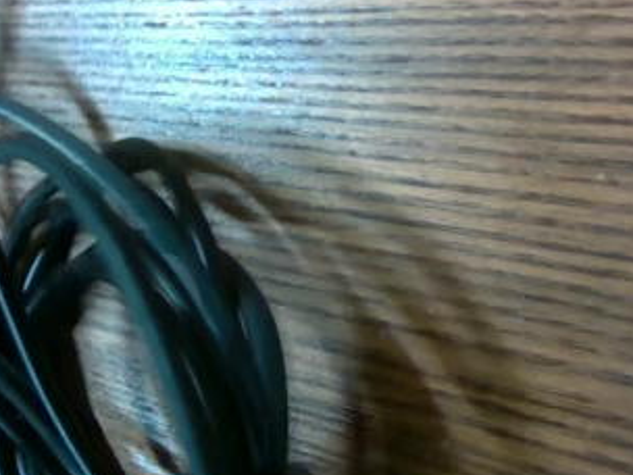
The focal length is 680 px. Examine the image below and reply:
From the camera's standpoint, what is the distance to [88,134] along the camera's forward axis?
4.87 inches

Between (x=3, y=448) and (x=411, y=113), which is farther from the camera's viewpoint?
(x=3, y=448)

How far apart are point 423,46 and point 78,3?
0.07 meters

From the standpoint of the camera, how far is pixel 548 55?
0.304 feet

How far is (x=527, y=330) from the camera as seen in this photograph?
0.10m

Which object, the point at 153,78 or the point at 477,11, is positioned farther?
the point at 153,78

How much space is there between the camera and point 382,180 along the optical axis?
10.3cm

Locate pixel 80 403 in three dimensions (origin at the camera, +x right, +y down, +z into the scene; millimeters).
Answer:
(-46, 32, 128)

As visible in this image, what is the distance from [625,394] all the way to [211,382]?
0.177 feet

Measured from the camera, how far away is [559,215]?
3.68 inches

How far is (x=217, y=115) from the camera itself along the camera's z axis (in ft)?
0.37

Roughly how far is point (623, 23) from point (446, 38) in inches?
0.87

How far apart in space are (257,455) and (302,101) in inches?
2.12

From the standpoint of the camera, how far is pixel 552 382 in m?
0.10

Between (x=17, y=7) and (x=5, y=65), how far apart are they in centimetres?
1.2

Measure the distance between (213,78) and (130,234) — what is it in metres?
0.03

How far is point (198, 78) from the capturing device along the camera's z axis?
0.11 metres

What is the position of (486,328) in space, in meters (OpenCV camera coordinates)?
(0.024, 0.013, 0.098)

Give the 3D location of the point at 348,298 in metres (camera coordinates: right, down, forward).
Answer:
(0.005, 0.010, 0.106)

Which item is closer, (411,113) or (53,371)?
(411,113)

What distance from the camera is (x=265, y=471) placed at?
3.31 inches
